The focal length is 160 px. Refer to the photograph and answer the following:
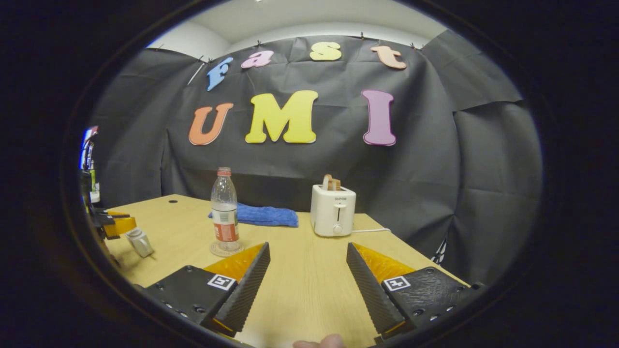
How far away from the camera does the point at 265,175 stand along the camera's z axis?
0.717 meters

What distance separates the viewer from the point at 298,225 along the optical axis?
571mm

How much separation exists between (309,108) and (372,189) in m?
0.537

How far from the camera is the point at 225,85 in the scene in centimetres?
77.9

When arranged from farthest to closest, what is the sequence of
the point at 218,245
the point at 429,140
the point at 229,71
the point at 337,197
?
1. the point at 229,71
2. the point at 429,140
3. the point at 337,197
4. the point at 218,245

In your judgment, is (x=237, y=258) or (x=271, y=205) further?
(x=271, y=205)

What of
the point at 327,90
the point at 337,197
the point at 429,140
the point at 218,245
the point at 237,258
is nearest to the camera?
the point at 237,258

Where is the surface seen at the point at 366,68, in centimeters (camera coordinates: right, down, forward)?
(33.0, -73.0, 64.4)

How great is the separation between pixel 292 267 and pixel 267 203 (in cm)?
47.9

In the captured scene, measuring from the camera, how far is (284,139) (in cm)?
71.2

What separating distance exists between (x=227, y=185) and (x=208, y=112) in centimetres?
85.1

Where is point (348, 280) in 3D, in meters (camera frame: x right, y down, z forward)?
(0.081, 0.246, 0.250)

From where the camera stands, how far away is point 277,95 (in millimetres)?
724

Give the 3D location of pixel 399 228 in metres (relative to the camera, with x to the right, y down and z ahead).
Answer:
(0.420, 0.275, 0.609)

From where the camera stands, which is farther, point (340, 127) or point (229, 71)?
point (229, 71)

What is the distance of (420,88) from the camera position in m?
0.555

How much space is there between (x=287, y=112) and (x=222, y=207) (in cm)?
61.3

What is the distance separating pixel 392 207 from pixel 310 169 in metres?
0.430

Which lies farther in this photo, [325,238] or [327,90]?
[327,90]

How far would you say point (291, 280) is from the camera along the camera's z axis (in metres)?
0.251

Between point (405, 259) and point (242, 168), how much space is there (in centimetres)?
79.6

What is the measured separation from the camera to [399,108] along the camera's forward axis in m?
0.600

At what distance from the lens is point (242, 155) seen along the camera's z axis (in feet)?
2.399
